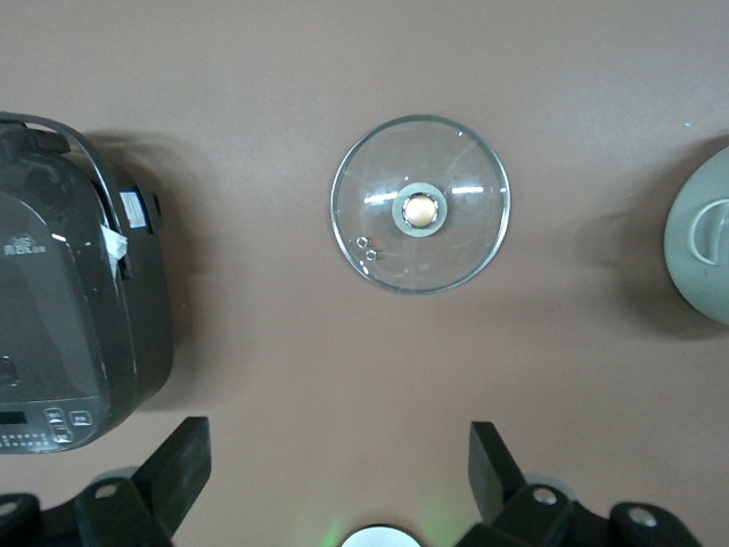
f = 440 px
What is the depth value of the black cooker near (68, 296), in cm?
Roughly 47.3 centimeters from the viewpoint.
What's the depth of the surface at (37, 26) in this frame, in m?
Depth: 0.589 meters.
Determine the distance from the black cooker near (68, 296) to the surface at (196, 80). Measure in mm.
Roughly 323 millimeters in a straight line.
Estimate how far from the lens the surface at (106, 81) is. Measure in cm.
The surface at (106, 81) sits about 59.7 centimeters away.
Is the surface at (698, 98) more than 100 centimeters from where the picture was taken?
No.
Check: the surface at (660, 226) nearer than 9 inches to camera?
No.
